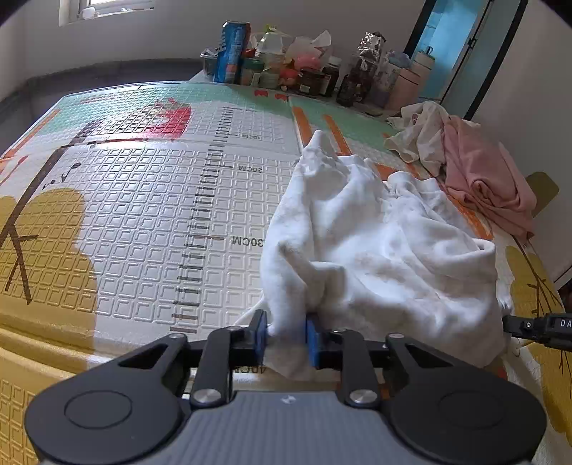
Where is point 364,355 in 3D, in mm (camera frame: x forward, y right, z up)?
(78, 25, -32)

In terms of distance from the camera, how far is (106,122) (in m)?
0.340

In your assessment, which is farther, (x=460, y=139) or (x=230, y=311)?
(x=460, y=139)

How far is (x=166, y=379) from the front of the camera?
6.5 centimetres

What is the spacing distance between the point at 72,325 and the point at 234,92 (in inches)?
20.56

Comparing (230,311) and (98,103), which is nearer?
(230,311)

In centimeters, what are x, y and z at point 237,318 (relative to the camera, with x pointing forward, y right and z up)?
(18.8, -3.6, -4.7)

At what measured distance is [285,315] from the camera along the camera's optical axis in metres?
0.137

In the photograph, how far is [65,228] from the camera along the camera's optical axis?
19.5 cm

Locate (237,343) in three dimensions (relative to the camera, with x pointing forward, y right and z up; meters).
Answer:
(0.096, -0.019, -0.034)

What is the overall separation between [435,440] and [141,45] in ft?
4.890

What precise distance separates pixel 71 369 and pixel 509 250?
2.069ft

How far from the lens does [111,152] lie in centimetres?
27.5

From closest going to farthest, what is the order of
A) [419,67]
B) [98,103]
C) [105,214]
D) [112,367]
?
[112,367], [105,214], [98,103], [419,67]

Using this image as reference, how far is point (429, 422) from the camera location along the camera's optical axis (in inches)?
1.76

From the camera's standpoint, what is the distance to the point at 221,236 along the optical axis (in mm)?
231

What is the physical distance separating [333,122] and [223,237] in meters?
0.392

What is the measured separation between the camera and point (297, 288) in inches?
5.56

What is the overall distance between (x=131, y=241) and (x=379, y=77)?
781 millimetres

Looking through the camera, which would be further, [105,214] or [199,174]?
[199,174]

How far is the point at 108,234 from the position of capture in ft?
0.667

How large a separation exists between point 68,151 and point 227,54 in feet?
1.307

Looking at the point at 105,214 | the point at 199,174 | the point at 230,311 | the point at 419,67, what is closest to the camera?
the point at 230,311
